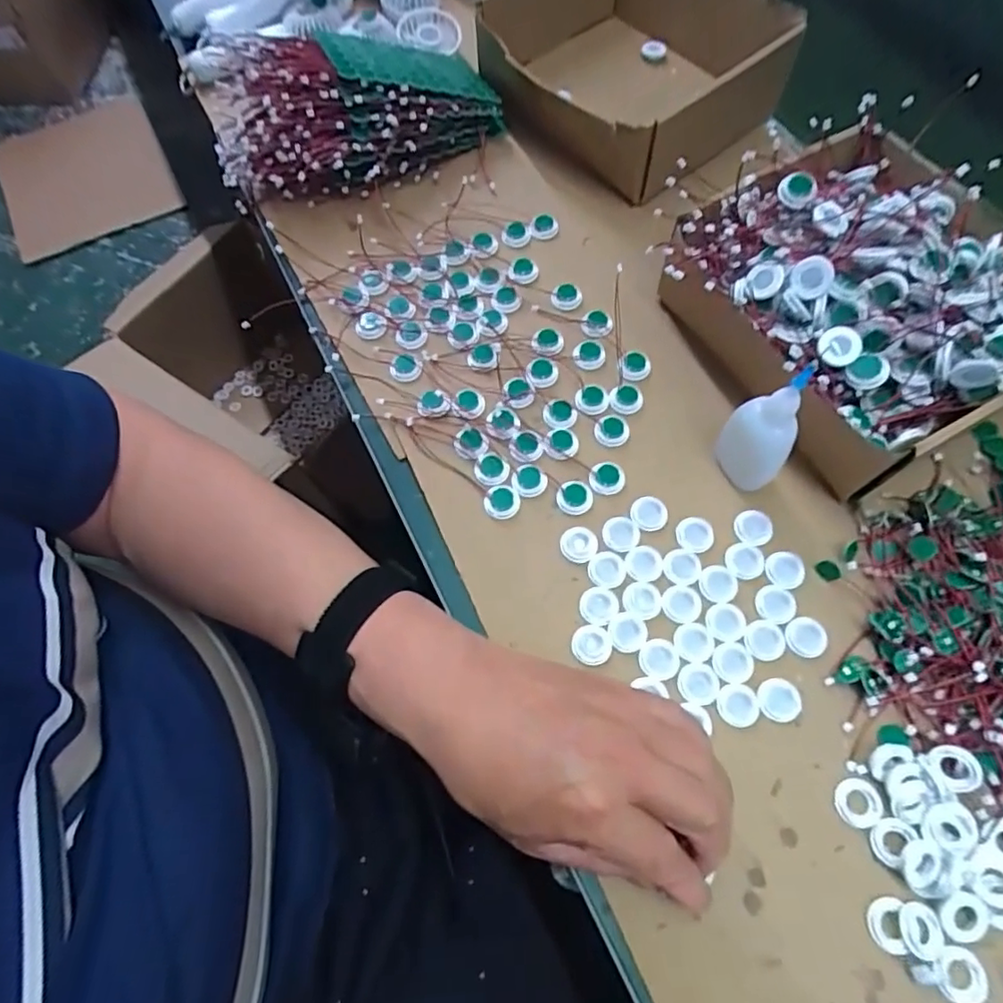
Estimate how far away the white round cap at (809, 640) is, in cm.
34.9
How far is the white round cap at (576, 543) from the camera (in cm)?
37.6
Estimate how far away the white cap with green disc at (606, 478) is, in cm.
39.2
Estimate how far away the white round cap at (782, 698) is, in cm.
33.6
